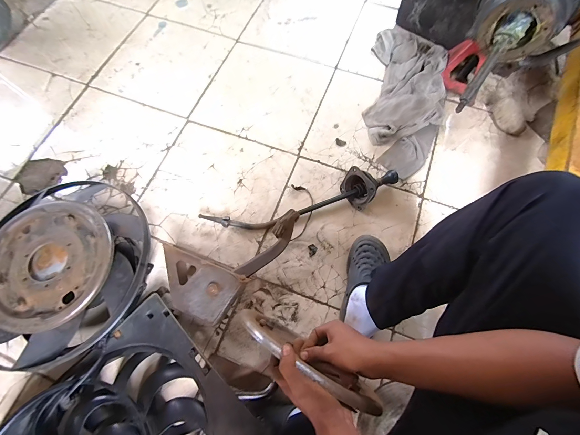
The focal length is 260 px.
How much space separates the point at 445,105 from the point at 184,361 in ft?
3.529

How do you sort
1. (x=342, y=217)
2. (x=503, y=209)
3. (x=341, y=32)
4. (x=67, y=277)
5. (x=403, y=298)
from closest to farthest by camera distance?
(x=503, y=209) → (x=403, y=298) → (x=67, y=277) → (x=342, y=217) → (x=341, y=32)

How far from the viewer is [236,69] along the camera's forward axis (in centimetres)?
93.7

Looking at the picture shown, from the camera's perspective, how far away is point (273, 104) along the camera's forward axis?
0.896 metres

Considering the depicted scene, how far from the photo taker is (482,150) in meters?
0.837

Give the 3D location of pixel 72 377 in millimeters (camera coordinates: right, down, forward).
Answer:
(-483, 356, 588)

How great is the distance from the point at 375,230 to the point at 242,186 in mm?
419

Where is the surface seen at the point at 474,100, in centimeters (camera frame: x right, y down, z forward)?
(62.7, -39.7, 89.8)

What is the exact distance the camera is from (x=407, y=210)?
2.581 feet

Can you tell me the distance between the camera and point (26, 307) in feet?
1.882

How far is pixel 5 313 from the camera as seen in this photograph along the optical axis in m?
0.561

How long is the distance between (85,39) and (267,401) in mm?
1292

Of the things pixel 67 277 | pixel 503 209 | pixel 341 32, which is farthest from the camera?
pixel 341 32

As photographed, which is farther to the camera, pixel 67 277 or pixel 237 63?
pixel 237 63

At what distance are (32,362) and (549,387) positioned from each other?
0.866m

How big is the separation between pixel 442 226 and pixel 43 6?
151.2 cm

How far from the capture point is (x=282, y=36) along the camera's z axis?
968mm

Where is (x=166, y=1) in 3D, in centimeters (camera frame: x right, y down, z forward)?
(-47.3, -82.6, 101.1)

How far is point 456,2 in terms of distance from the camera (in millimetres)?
858

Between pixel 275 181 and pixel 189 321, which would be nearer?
pixel 189 321

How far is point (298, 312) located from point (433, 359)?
15.18 inches

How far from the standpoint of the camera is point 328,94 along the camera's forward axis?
36.15 inches

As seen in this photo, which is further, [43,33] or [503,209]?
[43,33]
